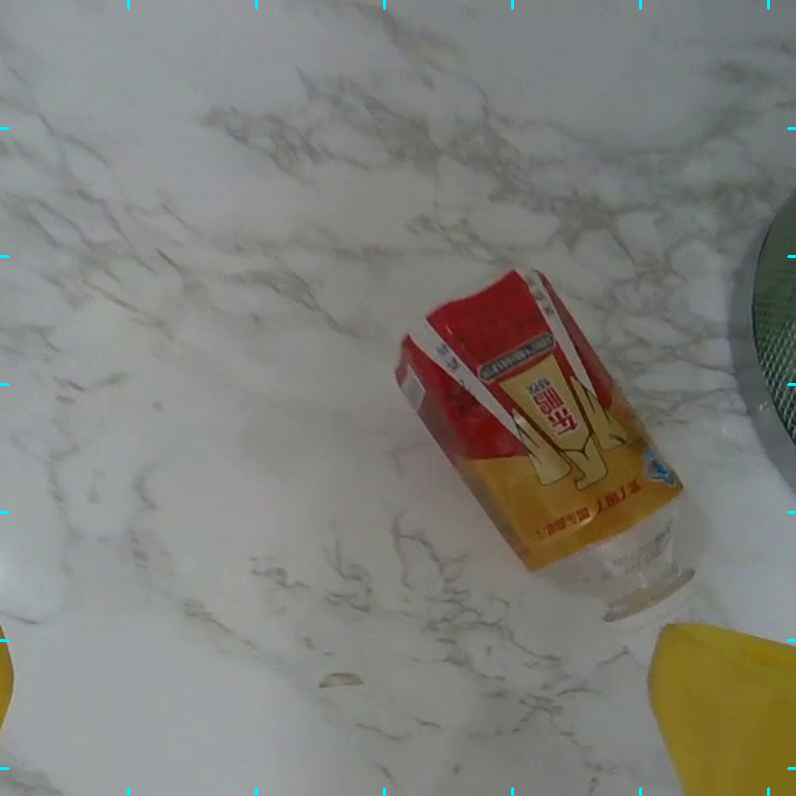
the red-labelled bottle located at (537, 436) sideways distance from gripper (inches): right 2.5
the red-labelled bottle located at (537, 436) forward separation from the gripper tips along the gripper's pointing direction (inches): 4.3
